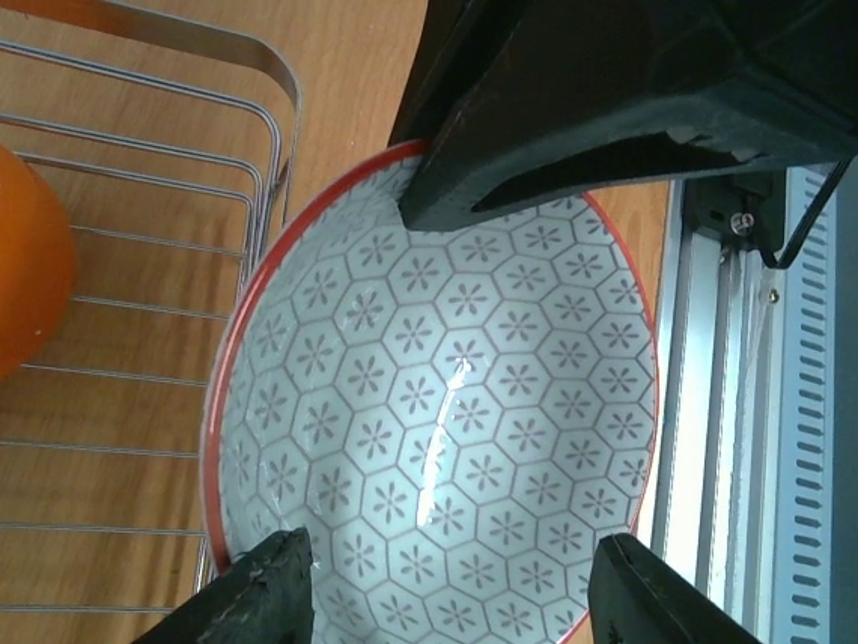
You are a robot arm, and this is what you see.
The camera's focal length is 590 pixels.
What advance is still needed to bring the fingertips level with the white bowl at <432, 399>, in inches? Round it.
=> 3 in
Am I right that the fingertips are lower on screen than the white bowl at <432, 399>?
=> yes
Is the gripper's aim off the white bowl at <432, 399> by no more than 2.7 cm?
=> yes
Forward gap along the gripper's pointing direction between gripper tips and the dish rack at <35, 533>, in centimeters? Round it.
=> 11 cm
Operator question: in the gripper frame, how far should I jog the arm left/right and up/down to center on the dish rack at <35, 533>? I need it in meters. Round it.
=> left 0.17 m, then down 0.10 m
